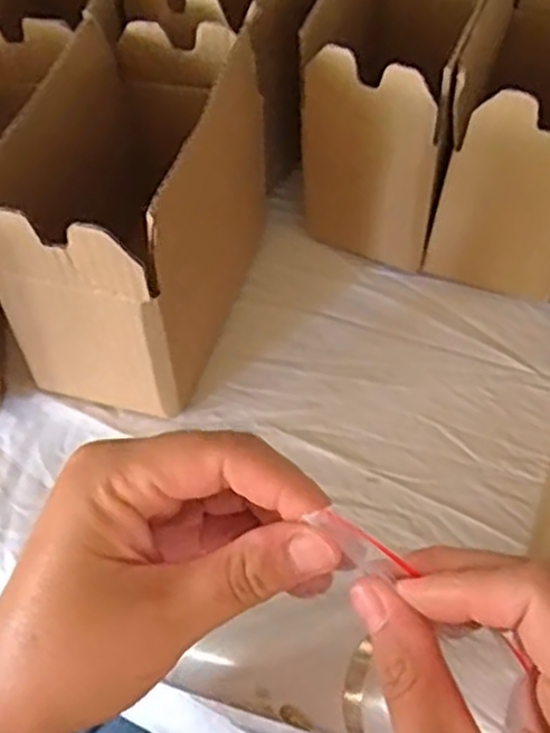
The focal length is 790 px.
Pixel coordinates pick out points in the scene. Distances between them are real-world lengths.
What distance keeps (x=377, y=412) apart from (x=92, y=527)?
319 mm

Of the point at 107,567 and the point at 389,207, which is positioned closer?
the point at 107,567

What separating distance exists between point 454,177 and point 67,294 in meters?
0.26

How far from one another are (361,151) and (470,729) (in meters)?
0.41

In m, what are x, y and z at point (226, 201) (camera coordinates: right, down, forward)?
(-0.033, -0.112, 0.540)

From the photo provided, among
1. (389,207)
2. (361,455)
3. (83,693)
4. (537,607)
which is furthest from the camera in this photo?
(389,207)

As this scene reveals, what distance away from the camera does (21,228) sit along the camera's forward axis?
401mm

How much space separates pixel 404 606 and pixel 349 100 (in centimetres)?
36.5

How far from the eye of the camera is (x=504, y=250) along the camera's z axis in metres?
0.56

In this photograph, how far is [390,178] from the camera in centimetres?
53.6

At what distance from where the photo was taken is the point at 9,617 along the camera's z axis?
23.1cm

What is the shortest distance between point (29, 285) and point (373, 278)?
271 millimetres

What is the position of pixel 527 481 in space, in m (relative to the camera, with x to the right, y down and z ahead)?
(0.155, 0.070, 0.485)

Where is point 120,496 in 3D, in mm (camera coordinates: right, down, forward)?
(-44, 37, 230)

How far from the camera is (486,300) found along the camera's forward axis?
59.0 cm

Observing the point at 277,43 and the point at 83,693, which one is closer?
the point at 83,693

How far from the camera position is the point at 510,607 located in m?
0.20

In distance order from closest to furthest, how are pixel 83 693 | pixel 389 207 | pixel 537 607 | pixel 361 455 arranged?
pixel 537 607
pixel 83 693
pixel 361 455
pixel 389 207

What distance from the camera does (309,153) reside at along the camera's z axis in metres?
0.56

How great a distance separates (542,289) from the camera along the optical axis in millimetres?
566

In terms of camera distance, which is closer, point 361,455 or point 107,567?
point 107,567

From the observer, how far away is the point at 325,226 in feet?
2.03

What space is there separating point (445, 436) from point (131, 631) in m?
0.33
